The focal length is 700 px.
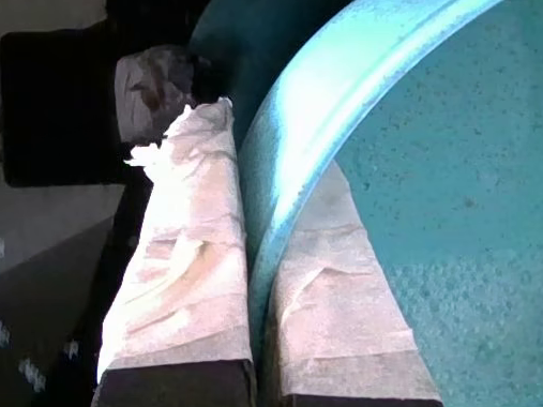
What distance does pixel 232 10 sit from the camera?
5.80 inches

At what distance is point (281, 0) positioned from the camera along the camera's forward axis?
150 millimetres

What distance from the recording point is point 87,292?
160 mm

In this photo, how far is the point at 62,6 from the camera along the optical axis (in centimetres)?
13.8

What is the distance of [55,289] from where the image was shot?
0.16 metres

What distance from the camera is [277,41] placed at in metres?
0.15

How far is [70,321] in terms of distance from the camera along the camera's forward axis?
0.529ft

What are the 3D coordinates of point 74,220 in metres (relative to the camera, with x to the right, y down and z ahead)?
(-0.045, 0.004, 0.153)

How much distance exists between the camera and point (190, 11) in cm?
14.5

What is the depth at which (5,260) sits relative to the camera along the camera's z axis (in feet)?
0.50
